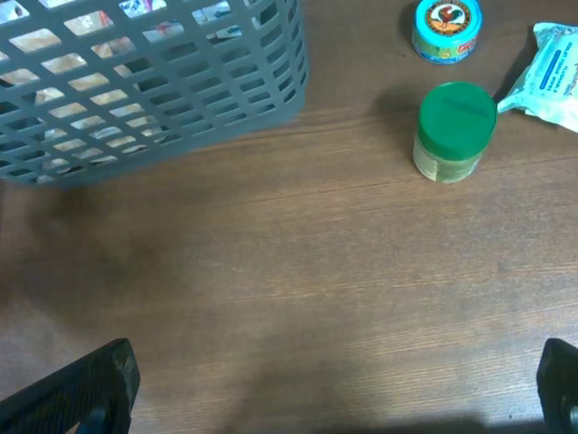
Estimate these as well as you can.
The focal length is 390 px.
Measured across, the green-lidded jar comes to 61 mm.
At its longest, the green-lidded jar measures roughly 96 mm.
Weighing the green-lidded jar against the small round tin for camera distance, the nearer is the green-lidded jar.
The white-green packet at <574, 47> and the green-lidded jar at <456, 118> are 179 mm apart.
